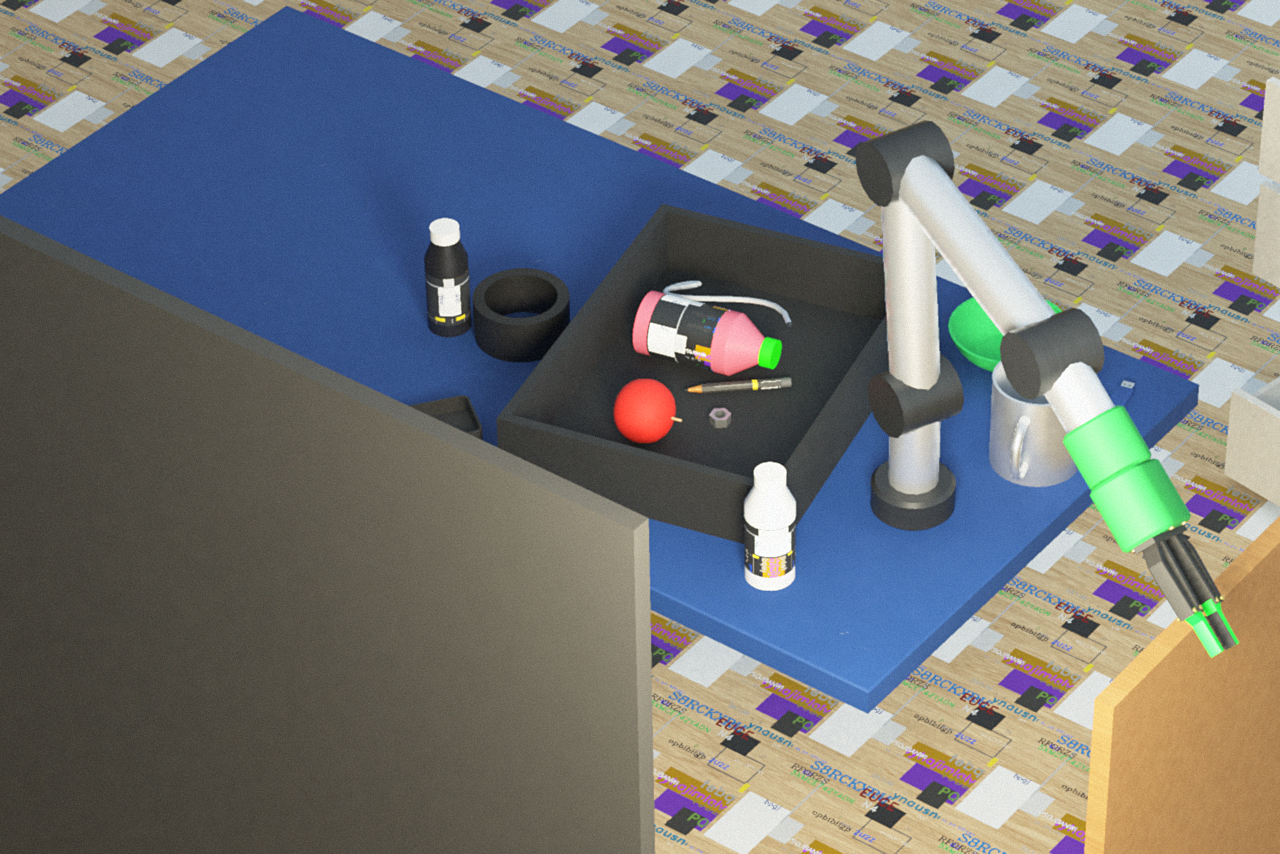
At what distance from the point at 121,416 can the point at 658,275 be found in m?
0.811

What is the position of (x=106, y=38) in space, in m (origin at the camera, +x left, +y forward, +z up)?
(0.822, 6.524, 0.598)

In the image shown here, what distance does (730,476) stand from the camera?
160.56 inches

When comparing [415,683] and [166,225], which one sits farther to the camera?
[166,225]

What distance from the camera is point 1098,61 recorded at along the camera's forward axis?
6.426 m

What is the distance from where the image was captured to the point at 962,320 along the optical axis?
4355 millimetres

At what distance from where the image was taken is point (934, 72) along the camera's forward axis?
21.028 feet

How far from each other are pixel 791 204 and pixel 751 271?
172.0 cm

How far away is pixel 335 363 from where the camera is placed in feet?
14.295

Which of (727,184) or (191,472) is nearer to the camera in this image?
(191,472)

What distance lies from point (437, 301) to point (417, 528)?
0.766 meters

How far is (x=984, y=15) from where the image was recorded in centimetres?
653.4

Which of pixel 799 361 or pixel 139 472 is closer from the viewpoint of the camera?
pixel 139 472

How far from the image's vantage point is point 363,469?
3.634 m

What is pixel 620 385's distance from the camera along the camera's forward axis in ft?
14.155

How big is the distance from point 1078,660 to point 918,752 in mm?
269

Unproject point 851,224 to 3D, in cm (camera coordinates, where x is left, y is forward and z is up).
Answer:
(-30.4, 609.8, 29.2)
